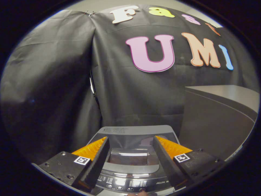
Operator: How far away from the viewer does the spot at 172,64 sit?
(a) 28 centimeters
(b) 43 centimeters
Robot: a
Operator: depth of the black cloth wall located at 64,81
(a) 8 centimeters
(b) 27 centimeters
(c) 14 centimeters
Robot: b
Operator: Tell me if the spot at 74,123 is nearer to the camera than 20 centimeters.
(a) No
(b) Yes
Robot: a
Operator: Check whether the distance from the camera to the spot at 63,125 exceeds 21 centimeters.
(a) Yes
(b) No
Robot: a
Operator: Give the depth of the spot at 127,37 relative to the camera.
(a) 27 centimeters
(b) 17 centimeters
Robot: a
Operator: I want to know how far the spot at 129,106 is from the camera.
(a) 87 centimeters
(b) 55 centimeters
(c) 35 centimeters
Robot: c
